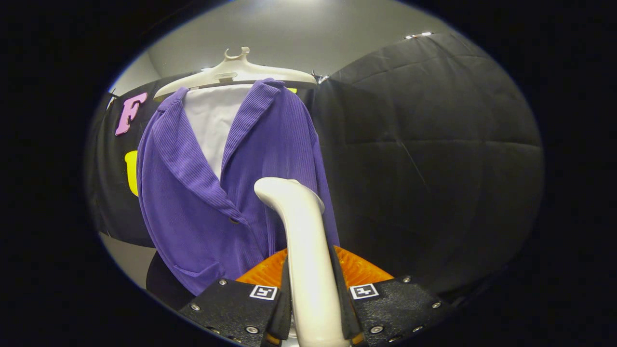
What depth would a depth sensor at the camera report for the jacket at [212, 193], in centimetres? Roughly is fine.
18 cm
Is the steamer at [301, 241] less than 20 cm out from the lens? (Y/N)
Y
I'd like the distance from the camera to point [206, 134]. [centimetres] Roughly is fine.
20 cm
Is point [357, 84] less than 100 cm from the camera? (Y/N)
Y
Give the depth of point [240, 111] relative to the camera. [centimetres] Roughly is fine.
20 cm
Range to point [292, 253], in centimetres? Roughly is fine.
11 cm
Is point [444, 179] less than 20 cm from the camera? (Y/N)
N
